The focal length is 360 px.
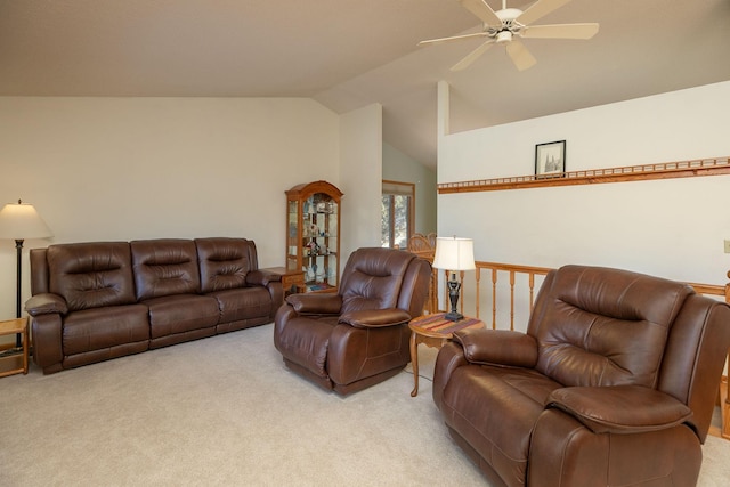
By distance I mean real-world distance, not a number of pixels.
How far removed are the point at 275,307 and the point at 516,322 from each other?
107 inches

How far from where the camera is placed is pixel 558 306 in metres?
2.14

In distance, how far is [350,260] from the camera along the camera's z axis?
3.42 m

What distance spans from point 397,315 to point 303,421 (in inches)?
36.9

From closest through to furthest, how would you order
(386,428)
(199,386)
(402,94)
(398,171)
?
1. (386,428)
2. (199,386)
3. (402,94)
4. (398,171)

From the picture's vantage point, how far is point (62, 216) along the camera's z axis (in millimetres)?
3756

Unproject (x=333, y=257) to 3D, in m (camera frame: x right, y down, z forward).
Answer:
(-0.50, 0.22, 5.78)

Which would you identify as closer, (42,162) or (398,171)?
(42,162)

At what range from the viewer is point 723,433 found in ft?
6.85

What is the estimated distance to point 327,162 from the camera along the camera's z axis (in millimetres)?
5965

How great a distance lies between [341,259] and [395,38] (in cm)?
337

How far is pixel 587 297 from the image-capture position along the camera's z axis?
2004 mm

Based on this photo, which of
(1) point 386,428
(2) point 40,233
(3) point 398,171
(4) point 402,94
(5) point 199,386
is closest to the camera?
(1) point 386,428

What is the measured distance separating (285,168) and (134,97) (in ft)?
6.69

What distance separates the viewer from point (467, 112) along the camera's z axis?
5246 millimetres

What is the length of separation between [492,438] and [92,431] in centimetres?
226

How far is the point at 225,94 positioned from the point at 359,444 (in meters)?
4.38

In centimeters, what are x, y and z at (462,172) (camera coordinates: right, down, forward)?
(120, -87, 445)

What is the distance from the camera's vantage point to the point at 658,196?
119 inches

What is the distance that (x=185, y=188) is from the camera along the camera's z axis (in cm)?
456

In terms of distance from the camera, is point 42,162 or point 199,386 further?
point 42,162

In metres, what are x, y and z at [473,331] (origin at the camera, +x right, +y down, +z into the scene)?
(0.63, 0.51, 2.10)
